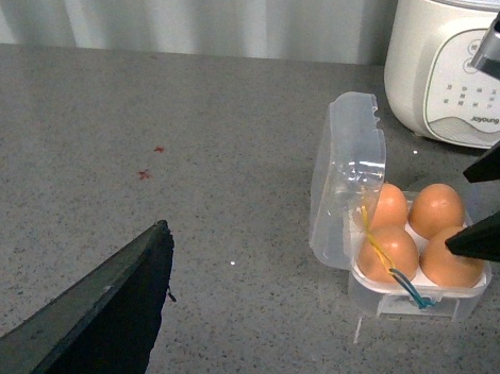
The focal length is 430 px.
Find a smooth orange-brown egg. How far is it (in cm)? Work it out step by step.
Pixel: (438, 209)
Edge pixels: (409, 219), (461, 200)
Size in pixels = √((461 - 409)² + (219 - 200)²) = 55 px
Actual size ≈ 4.2 cm
Depth = focal length × actual size / size in pixels = 430 × 4.2 / 55 = 32.8 cm
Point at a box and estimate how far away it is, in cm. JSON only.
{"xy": [348, 175], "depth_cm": 24.2}
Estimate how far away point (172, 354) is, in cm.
27.0
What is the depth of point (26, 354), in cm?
6.0
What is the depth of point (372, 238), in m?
0.286
